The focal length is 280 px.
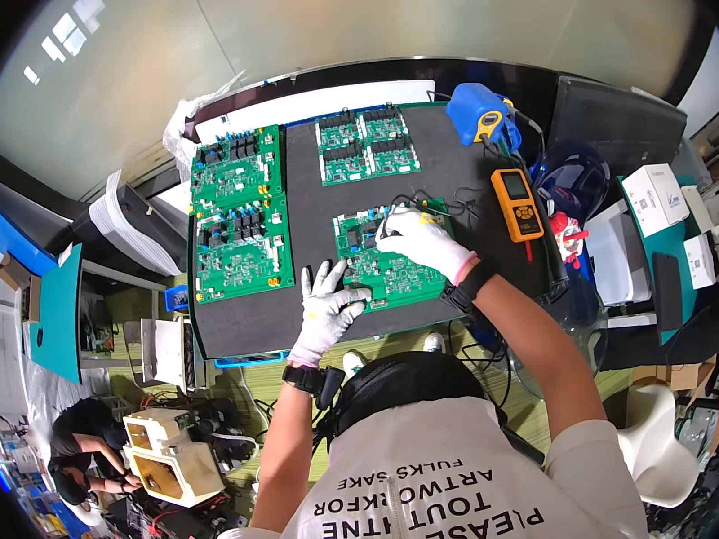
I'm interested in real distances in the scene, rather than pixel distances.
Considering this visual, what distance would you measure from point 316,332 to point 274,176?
307mm

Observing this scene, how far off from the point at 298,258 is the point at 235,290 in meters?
0.129

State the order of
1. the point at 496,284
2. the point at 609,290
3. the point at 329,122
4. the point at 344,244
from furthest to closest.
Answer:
the point at 609,290
the point at 329,122
the point at 344,244
the point at 496,284

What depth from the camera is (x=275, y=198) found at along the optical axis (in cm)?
49.5

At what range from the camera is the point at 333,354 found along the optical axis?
1.267 metres

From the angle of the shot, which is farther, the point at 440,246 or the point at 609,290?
the point at 609,290

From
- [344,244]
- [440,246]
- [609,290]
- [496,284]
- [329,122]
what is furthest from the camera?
[609,290]

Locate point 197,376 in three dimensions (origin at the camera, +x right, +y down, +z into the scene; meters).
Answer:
(-0.683, 0.440, 0.947)

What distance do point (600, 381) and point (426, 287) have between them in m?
1.324

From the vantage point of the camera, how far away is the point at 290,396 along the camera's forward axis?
1.121 feet

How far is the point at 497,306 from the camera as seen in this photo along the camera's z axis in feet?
0.969

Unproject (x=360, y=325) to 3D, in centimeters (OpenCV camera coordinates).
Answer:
(0.1, 9.1, 44.2)

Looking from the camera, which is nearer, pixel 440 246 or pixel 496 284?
pixel 496 284

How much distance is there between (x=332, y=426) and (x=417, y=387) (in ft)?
0.502

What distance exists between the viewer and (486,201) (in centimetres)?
47.4

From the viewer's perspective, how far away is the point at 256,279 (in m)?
0.460

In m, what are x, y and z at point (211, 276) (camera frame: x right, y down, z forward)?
(-0.281, 0.013, 0.469)

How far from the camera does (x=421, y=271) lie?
44.9 centimetres

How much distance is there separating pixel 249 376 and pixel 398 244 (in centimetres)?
125.4

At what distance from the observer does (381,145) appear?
1.638ft

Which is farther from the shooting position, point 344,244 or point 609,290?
point 609,290

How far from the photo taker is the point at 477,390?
0.402 meters

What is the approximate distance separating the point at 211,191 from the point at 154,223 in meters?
0.952
